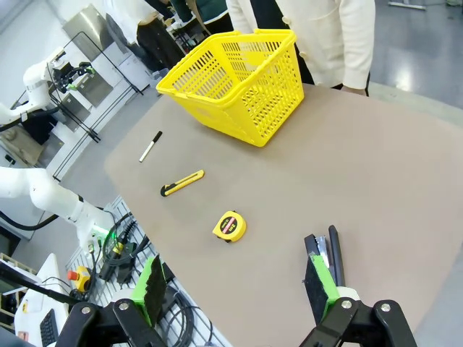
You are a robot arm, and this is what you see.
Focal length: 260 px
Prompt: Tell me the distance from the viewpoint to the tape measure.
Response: 52 centimetres

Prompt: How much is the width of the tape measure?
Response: 6 centimetres

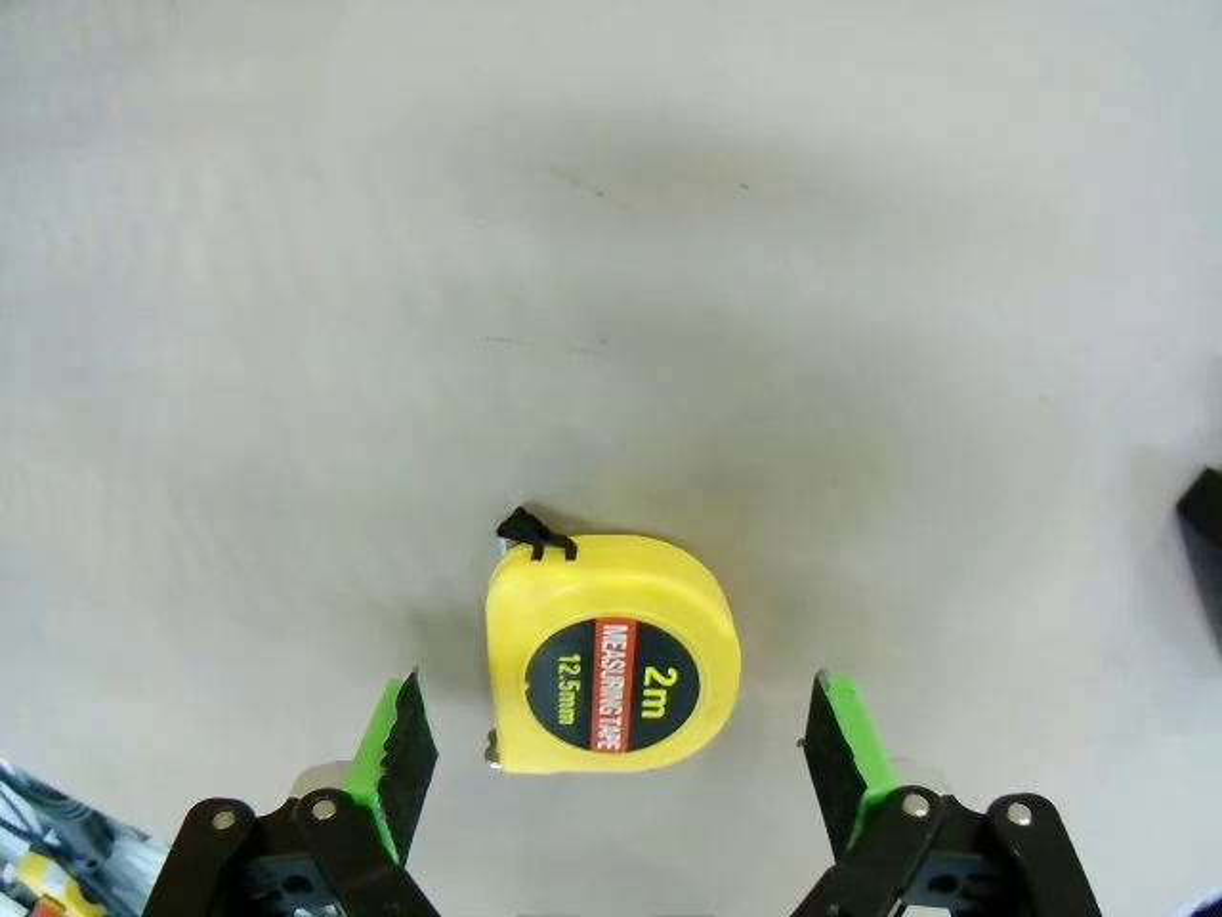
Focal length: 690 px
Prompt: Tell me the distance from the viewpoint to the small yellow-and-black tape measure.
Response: 15 centimetres

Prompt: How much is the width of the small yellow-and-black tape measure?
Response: 5 centimetres

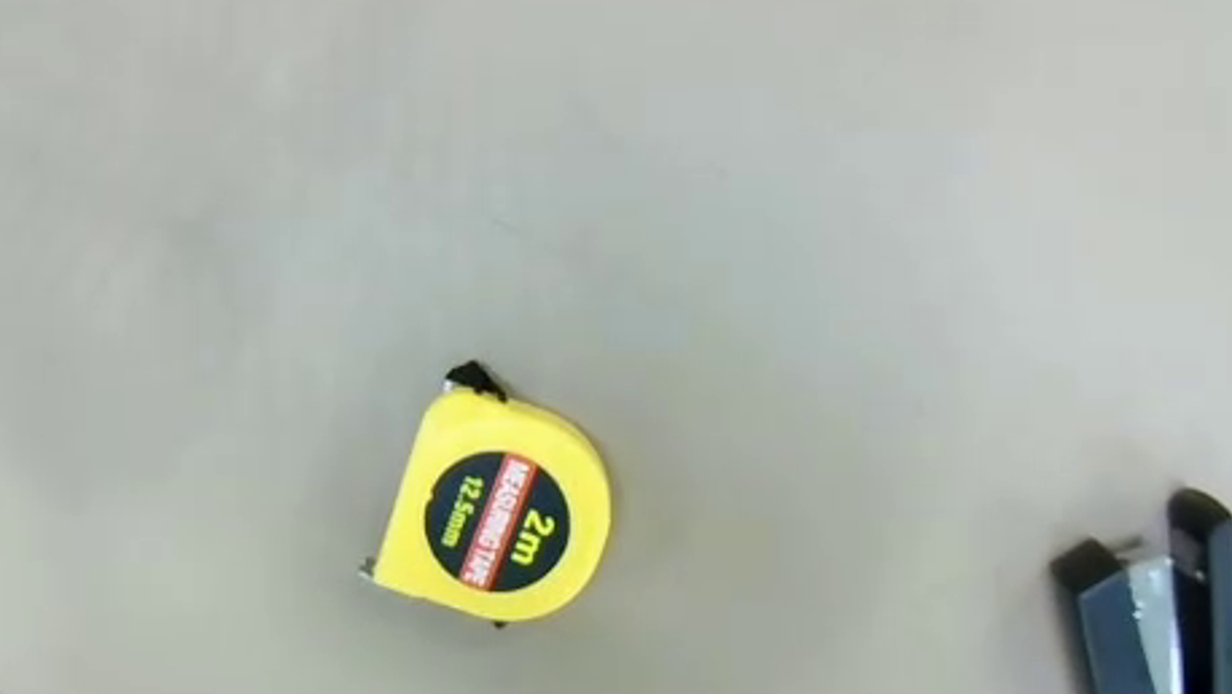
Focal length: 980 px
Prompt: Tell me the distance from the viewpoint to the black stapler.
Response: 24 centimetres

